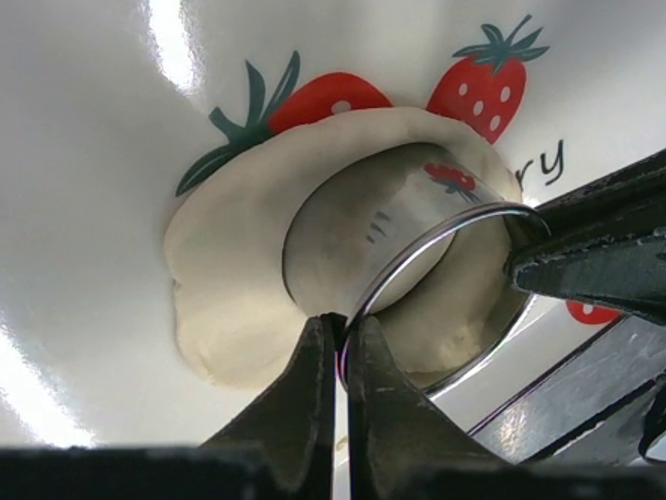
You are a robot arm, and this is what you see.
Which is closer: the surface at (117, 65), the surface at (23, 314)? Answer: the surface at (117, 65)
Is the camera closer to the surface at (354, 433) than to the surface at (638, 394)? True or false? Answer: true
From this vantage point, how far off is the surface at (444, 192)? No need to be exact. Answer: 6 in
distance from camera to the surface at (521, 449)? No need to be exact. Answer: 14 in
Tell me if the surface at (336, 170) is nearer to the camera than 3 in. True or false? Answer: false
